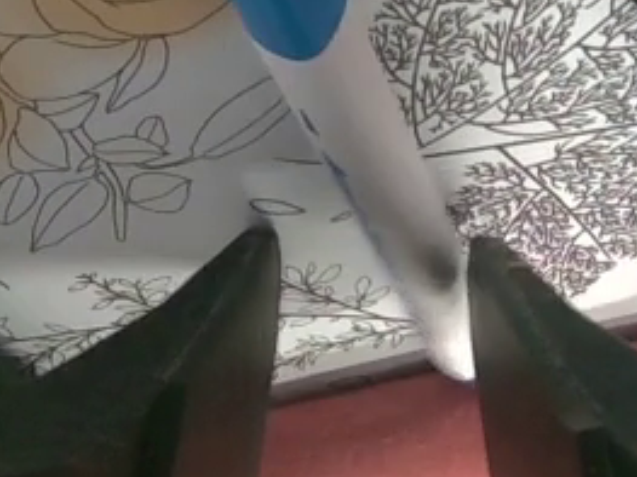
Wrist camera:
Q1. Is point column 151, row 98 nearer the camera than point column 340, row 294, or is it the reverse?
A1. point column 151, row 98

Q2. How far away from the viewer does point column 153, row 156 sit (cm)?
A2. 13.1

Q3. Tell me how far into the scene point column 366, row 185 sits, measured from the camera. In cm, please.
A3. 13.3

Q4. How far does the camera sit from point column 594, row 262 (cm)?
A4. 17.4

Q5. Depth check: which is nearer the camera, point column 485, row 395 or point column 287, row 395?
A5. point column 485, row 395

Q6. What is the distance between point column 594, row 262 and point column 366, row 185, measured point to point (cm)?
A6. 6.1

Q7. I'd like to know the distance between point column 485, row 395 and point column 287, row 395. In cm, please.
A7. 6.8

